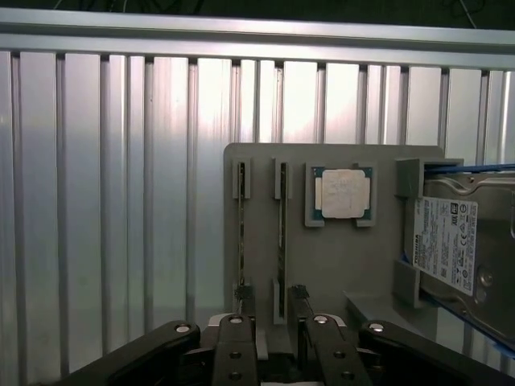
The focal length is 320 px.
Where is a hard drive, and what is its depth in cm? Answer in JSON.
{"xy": [463, 232], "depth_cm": 21.1}
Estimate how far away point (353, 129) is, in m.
0.30
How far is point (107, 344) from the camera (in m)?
0.30
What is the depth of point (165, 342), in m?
0.09
